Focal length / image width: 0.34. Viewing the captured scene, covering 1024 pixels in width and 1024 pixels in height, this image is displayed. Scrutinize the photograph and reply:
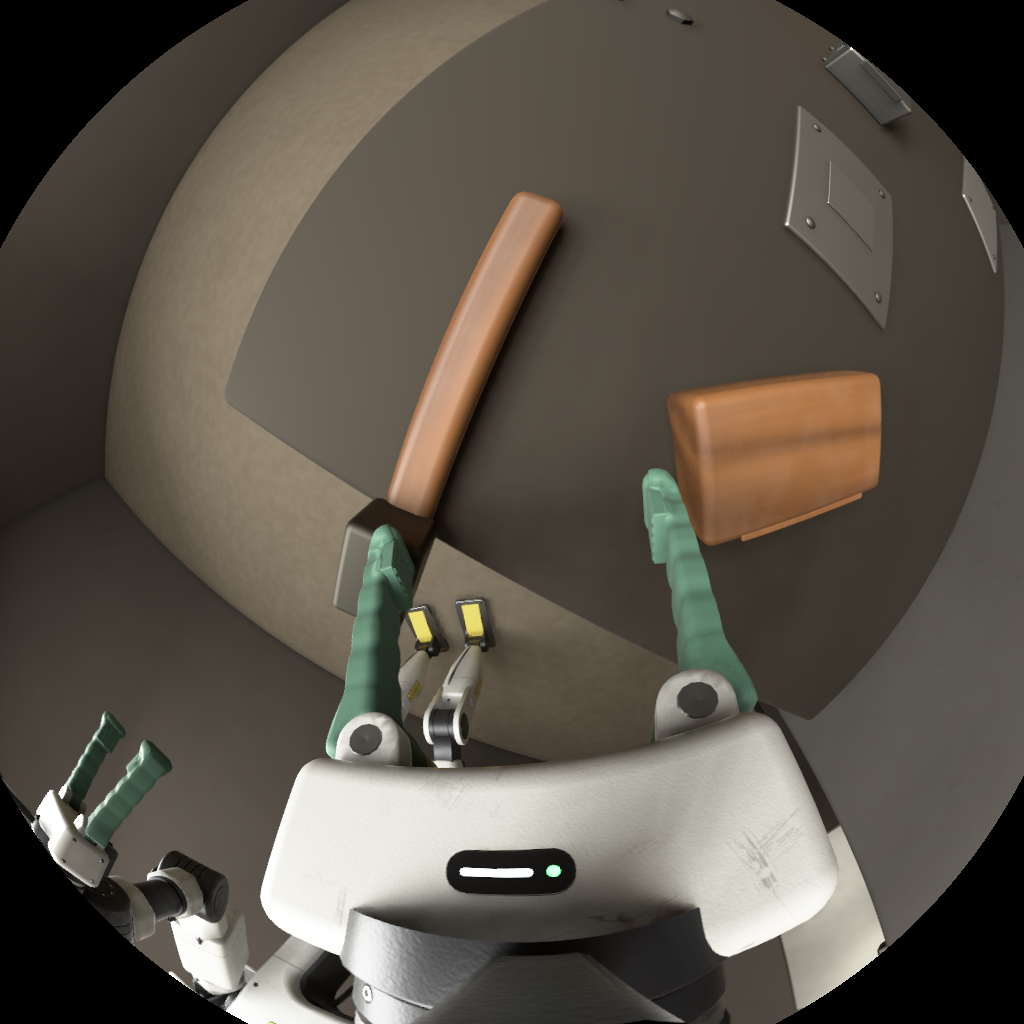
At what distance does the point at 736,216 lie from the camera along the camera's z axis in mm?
156

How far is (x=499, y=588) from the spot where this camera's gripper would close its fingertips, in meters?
1.010

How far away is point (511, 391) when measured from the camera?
0.713 ft

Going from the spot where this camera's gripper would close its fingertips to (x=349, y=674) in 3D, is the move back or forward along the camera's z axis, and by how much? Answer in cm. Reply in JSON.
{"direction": "back", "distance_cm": 8.6}

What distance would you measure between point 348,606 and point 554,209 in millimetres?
279

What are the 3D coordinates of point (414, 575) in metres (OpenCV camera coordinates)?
(-0.056, 0.037, 0.192)

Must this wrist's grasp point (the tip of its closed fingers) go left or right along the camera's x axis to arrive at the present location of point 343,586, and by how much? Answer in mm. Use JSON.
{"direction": "left", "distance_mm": 110}

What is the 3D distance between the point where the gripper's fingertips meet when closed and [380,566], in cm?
7.3

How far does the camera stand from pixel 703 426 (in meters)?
0.174

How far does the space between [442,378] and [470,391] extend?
0.018 metres

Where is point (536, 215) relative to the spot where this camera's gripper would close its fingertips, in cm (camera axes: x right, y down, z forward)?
(0.9, -18.1, -2.5)

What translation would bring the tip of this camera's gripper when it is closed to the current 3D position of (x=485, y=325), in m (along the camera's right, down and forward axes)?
(-0.020, -0.113, 0.002)

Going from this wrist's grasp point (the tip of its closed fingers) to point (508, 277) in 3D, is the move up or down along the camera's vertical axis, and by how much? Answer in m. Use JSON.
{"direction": "up", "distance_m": 0.141}

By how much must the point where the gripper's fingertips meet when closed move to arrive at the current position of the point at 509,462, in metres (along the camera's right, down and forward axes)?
(-0.007, -0.040, 0.058)

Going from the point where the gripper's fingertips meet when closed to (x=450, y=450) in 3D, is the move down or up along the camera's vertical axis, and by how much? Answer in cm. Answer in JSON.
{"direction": "up", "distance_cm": 4.4}

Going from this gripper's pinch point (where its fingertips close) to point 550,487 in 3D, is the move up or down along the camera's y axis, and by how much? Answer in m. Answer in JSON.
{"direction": "up", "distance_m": 0.023}

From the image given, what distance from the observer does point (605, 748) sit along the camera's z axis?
153.3 centimetres

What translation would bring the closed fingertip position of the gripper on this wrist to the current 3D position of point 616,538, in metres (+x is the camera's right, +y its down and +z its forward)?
(0.074, 0.014, 0.077)

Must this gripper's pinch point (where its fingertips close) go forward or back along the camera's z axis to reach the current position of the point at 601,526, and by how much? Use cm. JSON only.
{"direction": "forward", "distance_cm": 7.3}
